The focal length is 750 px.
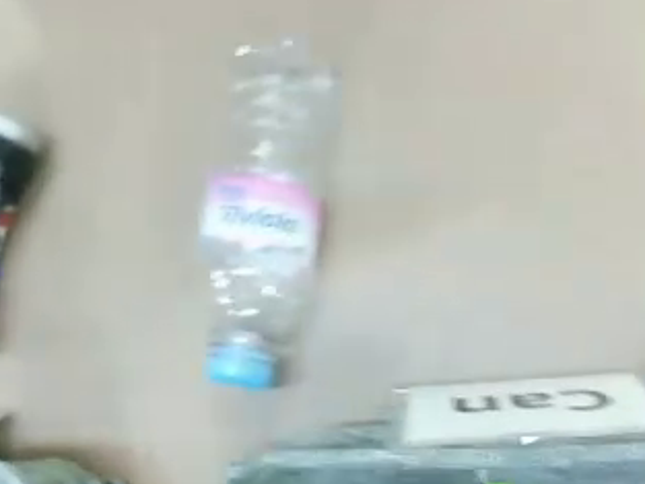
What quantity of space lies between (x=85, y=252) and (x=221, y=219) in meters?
0.10

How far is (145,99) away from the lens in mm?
411

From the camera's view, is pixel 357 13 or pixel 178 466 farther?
pixel 357 13

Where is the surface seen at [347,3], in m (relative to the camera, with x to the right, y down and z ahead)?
(0.016, -0.134, 0.405)

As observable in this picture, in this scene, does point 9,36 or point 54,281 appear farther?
point 9,36

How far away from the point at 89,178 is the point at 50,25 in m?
0.11

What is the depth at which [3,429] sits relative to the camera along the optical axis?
1.253 feet

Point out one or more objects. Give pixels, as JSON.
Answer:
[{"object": "basket", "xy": [512, 466]}]

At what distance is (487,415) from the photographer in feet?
0.99

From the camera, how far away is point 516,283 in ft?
1.18

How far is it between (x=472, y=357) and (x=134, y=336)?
0.572 ft

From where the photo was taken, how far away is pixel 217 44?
41.1cm

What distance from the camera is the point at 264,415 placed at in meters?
0.36

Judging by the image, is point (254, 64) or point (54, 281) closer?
point (254, 64)

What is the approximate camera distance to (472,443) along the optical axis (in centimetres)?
27.5

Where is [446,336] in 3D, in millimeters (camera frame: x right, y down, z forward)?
(61, 45, 359)

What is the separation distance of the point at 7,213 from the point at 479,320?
258 mm

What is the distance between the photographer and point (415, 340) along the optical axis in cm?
36.1
